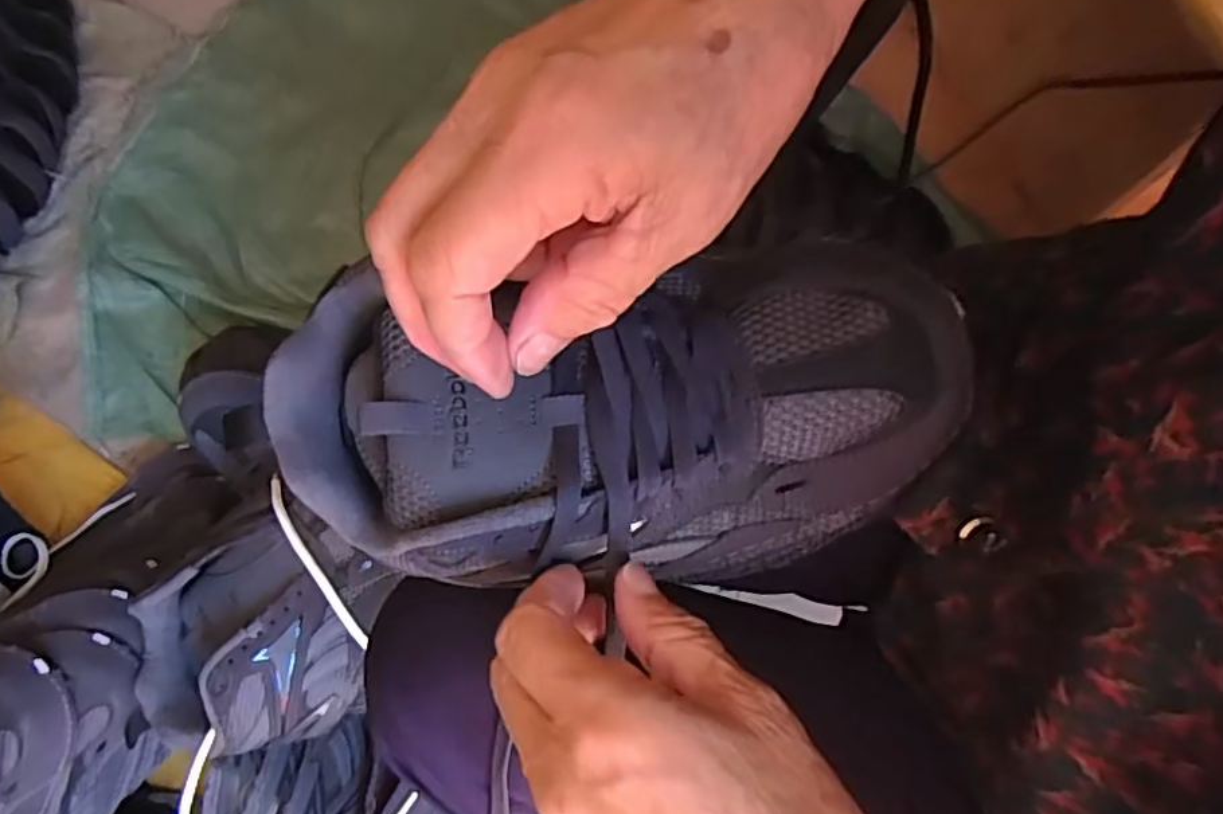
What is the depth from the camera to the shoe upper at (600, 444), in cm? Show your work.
Edge pixels: (269, 439), (972, 403)
Real span parallel to the image plane: about 25.3 cm
Span in pixels = sqrt((972 - 269)^2 + (439 - 403)^2) = 704 px
Focal length: about 780 px
Depth = focal length * real span / span in pixels = 780 * 25.3 / 704 = 28.0 cm
